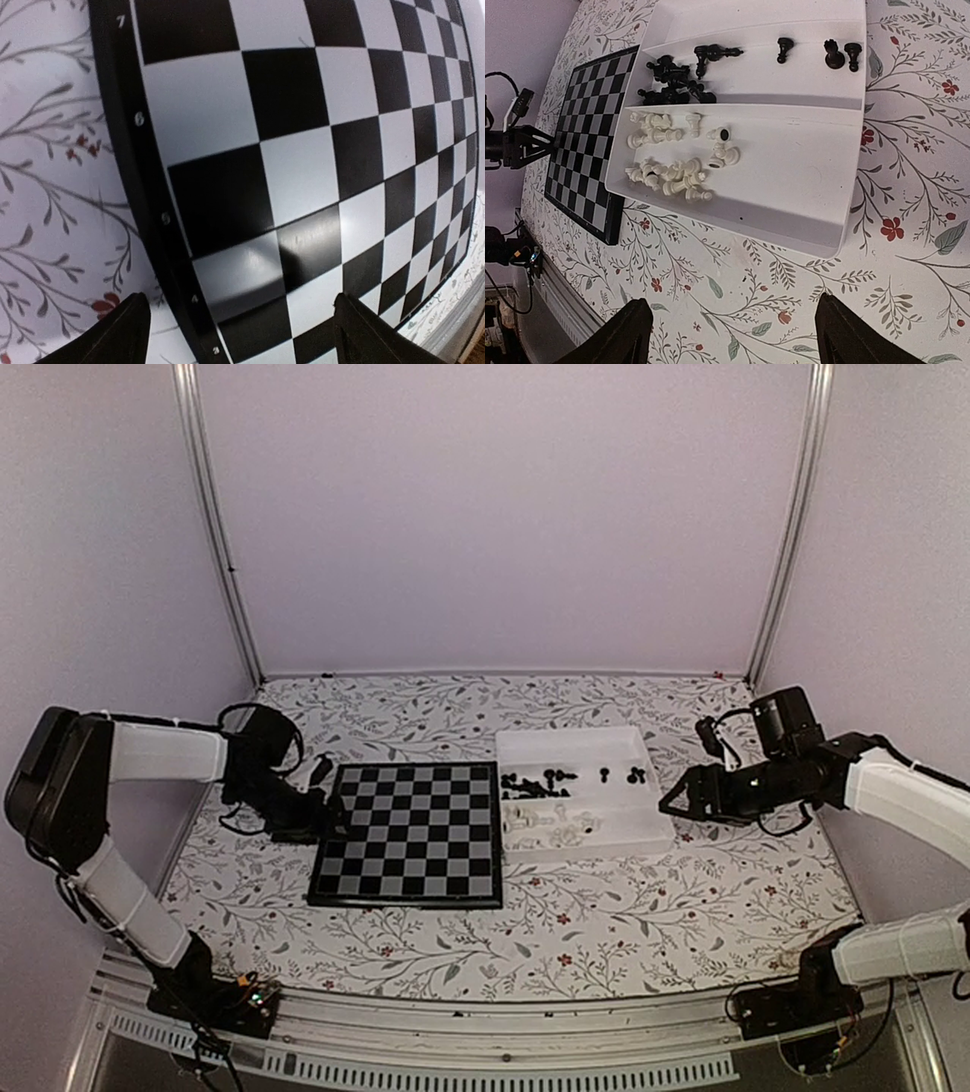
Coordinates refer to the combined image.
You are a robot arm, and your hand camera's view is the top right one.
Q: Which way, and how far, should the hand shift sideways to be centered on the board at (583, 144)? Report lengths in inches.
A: 9.1 left
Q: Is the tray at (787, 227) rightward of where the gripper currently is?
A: Yes
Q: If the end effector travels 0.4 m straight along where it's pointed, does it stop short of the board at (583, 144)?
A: No
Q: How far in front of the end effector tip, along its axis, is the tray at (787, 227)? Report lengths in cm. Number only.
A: 10.8
